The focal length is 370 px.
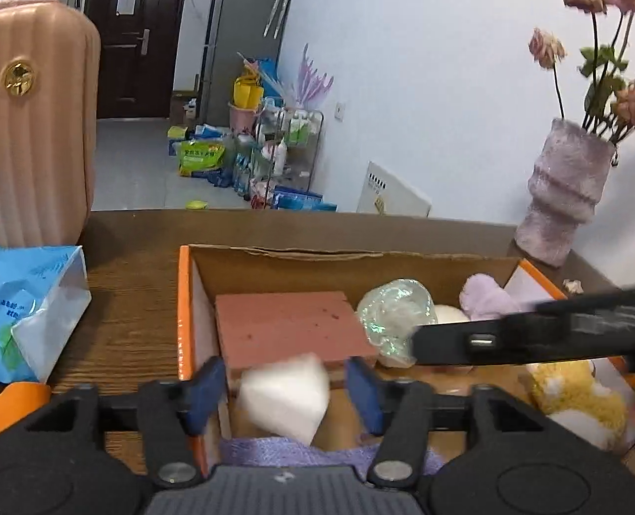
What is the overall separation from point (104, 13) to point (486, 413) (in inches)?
184.52

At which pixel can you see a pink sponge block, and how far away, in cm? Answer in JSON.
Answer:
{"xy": [288, 325], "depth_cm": 24.2}

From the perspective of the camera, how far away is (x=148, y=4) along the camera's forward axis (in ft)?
10.264

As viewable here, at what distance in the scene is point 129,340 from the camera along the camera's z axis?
0.775 ft

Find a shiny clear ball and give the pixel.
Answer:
(392, 315)

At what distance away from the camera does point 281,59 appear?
7.983 feet

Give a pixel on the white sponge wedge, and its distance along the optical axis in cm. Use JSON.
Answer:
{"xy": [283, 404], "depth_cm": 18.8}

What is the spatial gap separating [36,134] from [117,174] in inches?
98.52

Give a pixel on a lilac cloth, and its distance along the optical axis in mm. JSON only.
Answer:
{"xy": [288, 451], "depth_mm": 153}

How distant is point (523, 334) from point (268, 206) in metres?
1.910

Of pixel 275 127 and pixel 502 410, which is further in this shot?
pixel 275 127

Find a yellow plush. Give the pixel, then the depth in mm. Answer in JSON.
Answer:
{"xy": [575, 394], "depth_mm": 215}

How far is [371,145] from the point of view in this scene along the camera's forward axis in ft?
4.819

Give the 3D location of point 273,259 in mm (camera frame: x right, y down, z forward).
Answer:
(-30, 1, 257)

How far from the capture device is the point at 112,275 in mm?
293

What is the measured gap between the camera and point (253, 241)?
394 millimetres

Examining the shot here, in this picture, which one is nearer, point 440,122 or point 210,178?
point 440,122

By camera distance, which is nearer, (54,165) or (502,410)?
(502,410)

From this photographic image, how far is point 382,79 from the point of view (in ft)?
4.519

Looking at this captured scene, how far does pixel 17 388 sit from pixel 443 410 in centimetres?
21.9

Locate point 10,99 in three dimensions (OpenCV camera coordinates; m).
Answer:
(-0.218, -0.120, 0.180)

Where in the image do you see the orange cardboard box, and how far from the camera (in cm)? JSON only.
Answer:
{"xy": [184, 315], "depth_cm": 17.3}

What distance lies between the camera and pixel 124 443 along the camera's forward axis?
16.9 cm
